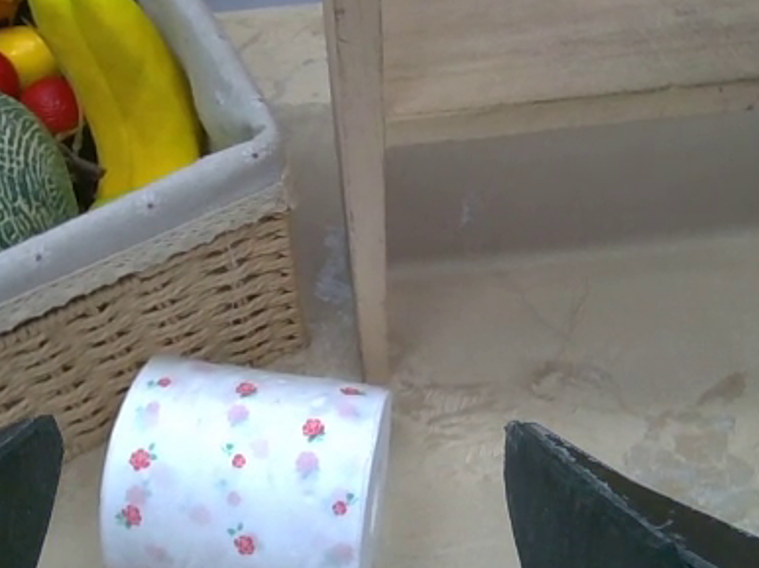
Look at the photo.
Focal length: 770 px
- Which way should the gripper drift, left or right, to bump into the cream-wrapped roll?
= left
- To push the cream-wrapped roll off the farther of the photo's left and right edges, which side of it do I poke, left or right?
= left
